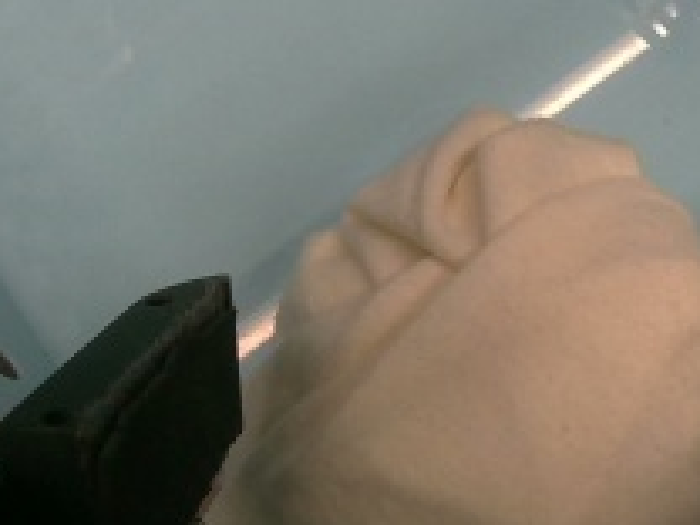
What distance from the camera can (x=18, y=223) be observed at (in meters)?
0.189

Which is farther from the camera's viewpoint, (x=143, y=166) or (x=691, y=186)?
(x=143, y=166)

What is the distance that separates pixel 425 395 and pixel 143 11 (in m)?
0.155

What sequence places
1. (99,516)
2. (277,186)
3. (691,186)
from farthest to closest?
(277,186)
(691,186)
(99,516)

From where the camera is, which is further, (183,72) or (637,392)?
(183,72)

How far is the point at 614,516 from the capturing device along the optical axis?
0.072 metres

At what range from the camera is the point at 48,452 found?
66mm

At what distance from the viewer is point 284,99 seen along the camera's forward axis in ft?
0.603

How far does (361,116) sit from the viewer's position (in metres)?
0.179

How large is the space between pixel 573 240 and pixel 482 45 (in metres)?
0.109

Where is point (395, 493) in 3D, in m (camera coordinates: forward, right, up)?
(0.078, 0.005, -0.025)

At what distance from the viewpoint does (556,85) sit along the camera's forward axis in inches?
6.71

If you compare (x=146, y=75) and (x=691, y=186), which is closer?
(x=691, y=186)

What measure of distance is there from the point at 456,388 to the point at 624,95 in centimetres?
11.6

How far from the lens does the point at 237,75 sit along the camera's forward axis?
188 mm

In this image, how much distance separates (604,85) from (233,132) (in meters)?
0.090

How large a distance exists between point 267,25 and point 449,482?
14.4 centimetres

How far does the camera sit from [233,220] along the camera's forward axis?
0.179 meters

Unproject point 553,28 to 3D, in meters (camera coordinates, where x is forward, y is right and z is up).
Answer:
(0.174, 0.050, 0.057)

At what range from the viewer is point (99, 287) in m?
0.181

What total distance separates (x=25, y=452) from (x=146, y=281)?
11.5 cm

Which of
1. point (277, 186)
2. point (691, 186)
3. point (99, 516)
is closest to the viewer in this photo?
point (99, 516)

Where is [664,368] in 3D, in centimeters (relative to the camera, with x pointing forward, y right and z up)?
(7.5, 3.4, -1.2)
